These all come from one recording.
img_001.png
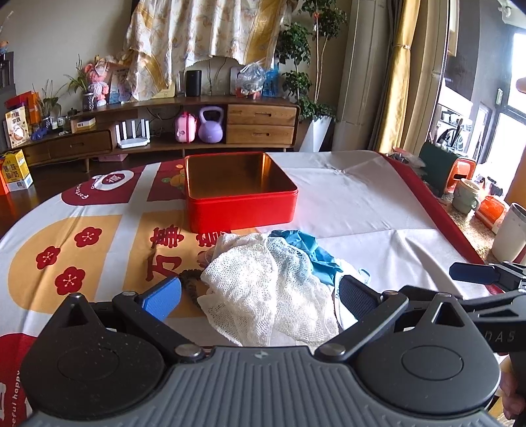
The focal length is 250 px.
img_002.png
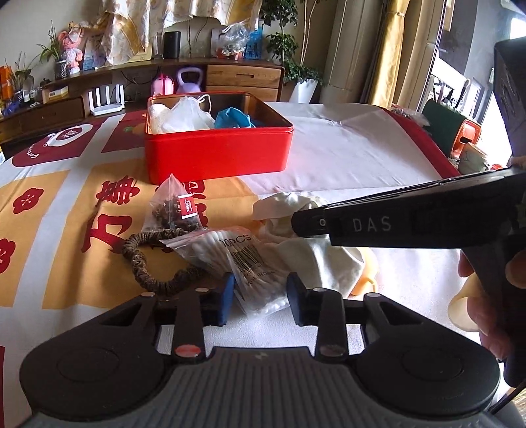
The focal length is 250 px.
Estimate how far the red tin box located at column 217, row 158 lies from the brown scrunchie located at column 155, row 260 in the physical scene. Approx. 13.8cm
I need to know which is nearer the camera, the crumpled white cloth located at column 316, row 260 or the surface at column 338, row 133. The crumpled white cloth located at column 316, row 260
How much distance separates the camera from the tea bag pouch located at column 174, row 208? Approx. 19.7cm
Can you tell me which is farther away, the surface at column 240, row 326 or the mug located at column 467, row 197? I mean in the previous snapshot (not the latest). The mug located at column 467, row 197
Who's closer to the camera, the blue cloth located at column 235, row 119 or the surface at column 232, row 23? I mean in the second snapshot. The blue cloth located at column 235, row 119
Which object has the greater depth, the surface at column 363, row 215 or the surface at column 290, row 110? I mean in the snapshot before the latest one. The surface at column 290, row 110
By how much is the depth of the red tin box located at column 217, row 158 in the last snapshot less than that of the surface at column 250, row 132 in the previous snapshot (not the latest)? 137.4cm
